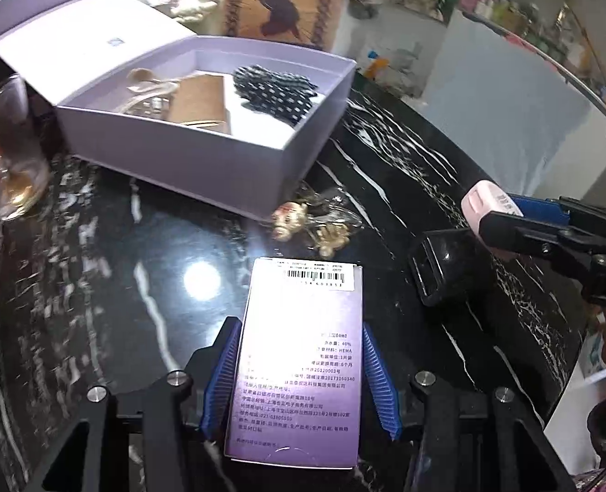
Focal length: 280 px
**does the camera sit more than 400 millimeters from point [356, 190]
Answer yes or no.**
no

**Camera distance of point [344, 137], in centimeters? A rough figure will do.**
26

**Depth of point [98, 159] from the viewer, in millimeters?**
190

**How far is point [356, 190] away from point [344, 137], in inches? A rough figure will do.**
3

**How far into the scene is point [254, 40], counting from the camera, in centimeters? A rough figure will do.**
28

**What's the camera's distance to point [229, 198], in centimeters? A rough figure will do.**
18

